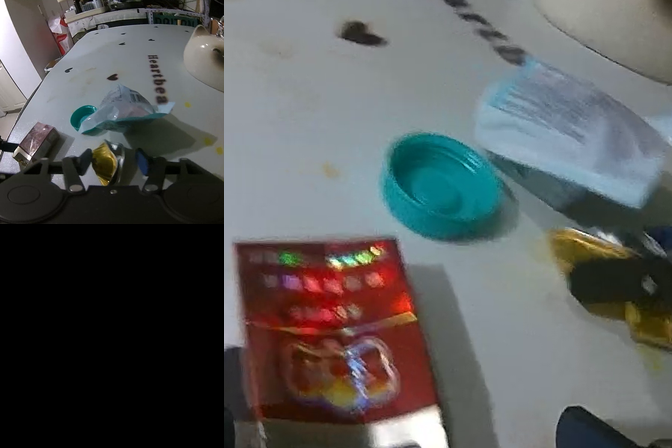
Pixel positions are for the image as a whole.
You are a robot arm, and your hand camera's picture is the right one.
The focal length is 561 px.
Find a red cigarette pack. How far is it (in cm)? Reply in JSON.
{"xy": [338, 336], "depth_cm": 15.4}
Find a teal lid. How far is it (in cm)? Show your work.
Pixel: (441, 187)
Opposite edges: (381, 175), (506, 202)
Span in the image = sqrt((506 - 381)^2 + (202 - 175)^2) = 128 px
Actual span ≈ 5.3 cm
Depth = focal length * actual span / span in the image = 561 * 5.3 / 128 = 23.2 cm
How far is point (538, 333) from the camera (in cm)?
21.4
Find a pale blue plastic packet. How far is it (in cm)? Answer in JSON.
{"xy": [576, 128], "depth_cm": 20.9}
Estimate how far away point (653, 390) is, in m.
0.215
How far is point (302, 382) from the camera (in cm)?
14.4
